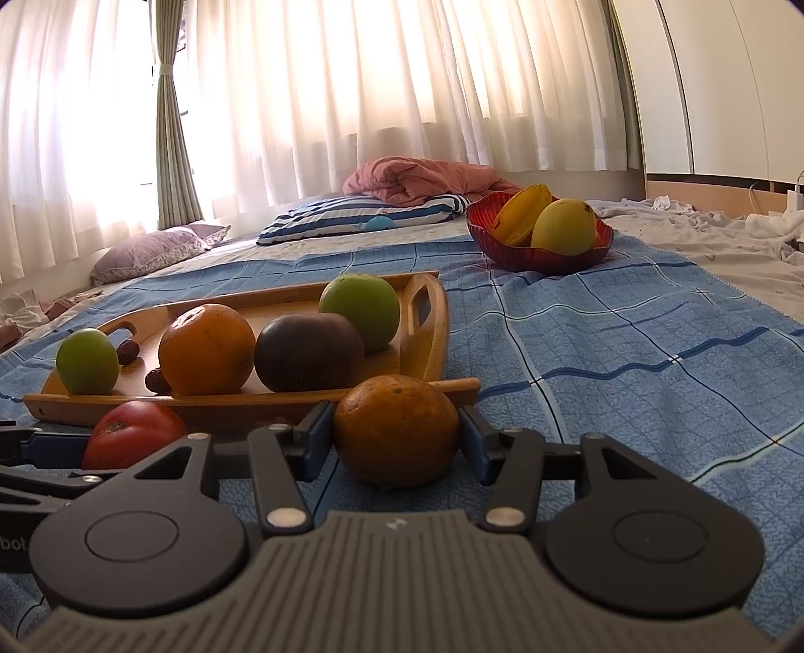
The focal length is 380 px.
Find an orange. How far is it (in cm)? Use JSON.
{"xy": [395, 429], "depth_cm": 11.9}
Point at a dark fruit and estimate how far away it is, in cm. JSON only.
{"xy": [302, 352], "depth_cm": 19.6}
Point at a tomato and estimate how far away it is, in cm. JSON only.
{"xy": [135, 429], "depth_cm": 13.7}
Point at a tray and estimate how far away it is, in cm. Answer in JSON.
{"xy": [227, 411], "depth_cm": 18.5}
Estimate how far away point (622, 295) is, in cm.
32.1
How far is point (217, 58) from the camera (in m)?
1.41
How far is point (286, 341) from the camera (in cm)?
20.1
